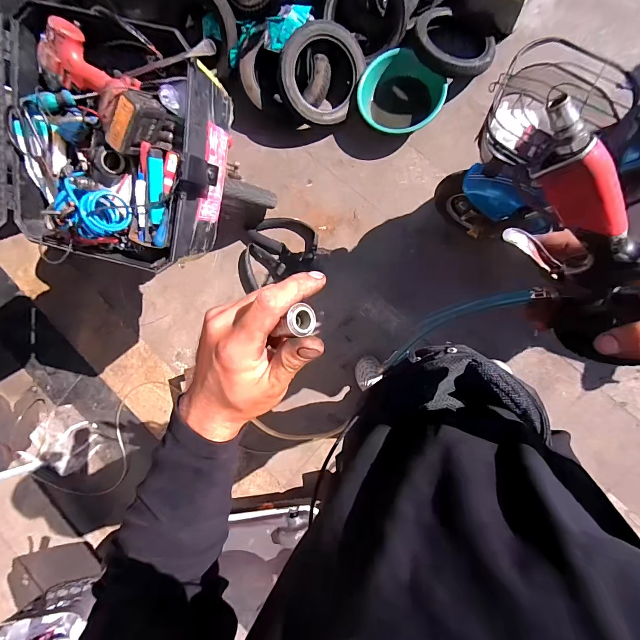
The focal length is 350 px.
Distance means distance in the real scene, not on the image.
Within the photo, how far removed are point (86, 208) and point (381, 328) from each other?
1.14 m

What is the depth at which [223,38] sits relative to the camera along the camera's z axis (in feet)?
4.91

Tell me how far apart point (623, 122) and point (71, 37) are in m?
1.13

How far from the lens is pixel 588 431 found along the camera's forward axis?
4.686 feet

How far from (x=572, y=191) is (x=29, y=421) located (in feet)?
7.80

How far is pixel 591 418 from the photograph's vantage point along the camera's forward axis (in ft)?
4.65

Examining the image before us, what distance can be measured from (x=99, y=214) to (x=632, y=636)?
0.91m

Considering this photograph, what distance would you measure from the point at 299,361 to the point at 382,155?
4.956ft

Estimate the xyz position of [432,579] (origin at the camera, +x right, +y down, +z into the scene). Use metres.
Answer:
(0.074, 0.171, 0.230)

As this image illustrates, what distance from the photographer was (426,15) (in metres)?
1.38

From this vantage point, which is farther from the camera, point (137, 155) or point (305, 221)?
point (305, 221)

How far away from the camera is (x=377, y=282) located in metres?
1.54

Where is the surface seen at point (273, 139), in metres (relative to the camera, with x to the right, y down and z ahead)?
(-0.229, -0.888, 1.717)

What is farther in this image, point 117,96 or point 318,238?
point 318,238

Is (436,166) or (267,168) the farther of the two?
(267,168)

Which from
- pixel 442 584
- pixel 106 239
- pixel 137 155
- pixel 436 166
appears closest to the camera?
pixel 442 584

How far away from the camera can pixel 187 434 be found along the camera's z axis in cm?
29.4

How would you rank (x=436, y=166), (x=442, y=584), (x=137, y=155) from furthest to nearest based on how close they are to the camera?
1. (x=436, y=166)
2. (x=137, y=155)
3. (x=442, y=584)

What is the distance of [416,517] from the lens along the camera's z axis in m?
0.29

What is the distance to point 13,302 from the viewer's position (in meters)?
1.89

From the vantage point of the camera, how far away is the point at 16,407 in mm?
1849

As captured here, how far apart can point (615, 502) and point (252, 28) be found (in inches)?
96.90

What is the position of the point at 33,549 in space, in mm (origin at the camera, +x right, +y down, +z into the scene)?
(-1342, 1076, 1636)
